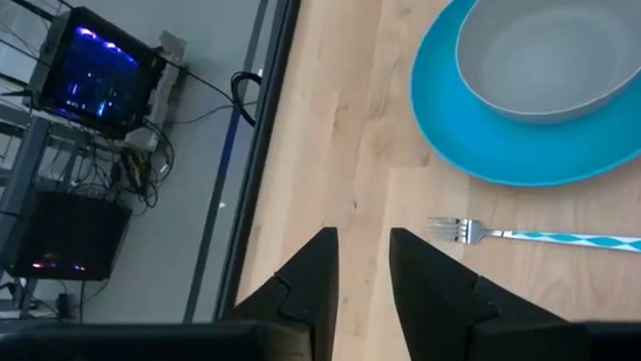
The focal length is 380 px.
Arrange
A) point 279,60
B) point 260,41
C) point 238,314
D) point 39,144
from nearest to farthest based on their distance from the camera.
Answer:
point 238,314 → point 279,60 → point 260,41 → point 39,144

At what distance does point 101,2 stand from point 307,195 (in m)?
4.179

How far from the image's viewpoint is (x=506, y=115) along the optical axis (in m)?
0.331

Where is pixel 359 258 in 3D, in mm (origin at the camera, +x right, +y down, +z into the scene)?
(45, 90, 438)

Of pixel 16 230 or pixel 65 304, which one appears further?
pixel 65 304

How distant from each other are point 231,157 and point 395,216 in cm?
164.5

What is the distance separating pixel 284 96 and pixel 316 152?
0.409 feet

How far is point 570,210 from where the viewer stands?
0.328 meters

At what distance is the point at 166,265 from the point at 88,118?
901mm

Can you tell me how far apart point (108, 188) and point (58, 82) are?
0.806 meters

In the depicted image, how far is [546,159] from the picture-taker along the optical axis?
13.36 inches

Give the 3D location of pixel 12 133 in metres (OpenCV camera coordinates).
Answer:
(-1.877, -0.289, 2.342)

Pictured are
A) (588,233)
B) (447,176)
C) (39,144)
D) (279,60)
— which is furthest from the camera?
(39,144)

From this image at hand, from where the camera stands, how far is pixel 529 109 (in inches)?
14.22

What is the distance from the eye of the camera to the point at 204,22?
8.192 ft

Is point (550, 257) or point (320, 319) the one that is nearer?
point (320, 319)

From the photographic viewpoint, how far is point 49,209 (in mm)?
2178

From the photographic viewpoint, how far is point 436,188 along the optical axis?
0.407m

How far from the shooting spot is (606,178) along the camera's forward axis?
0.319m

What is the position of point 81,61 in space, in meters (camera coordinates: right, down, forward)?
(-1.259, -0.627, 2.019)

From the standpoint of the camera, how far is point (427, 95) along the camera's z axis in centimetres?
41.8

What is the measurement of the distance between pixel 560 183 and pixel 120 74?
2.368m

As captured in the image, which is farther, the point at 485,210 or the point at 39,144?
the point at 39,144
